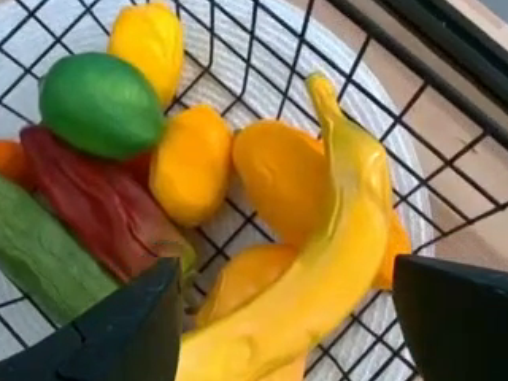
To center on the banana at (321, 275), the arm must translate right.
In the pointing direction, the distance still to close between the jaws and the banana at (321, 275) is 10 centimetres.
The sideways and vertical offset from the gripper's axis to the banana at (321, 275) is 2 centimetres to the right and 6 centimetres down.
